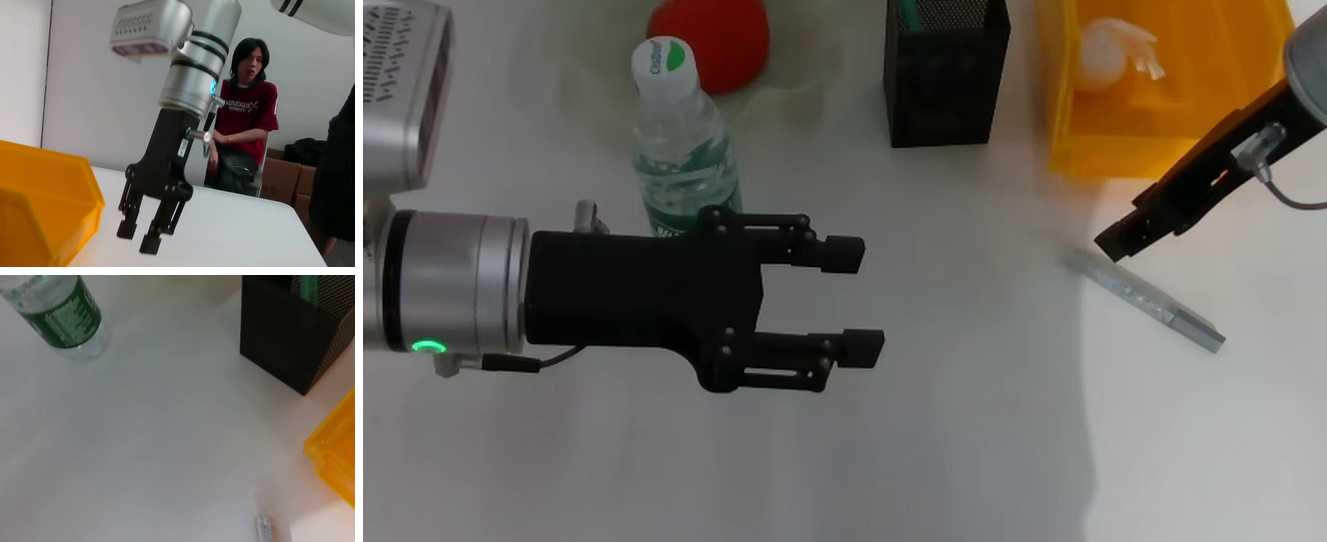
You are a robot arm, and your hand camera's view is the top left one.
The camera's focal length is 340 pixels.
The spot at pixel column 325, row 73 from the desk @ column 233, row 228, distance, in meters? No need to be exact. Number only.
2.54
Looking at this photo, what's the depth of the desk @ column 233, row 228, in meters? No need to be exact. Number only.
0.60
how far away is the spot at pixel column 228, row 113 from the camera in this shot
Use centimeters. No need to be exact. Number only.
215
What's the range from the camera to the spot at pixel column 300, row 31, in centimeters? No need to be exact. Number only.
270
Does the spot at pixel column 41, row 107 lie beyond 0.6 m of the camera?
yep
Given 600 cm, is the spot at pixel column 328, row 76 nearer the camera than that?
yep
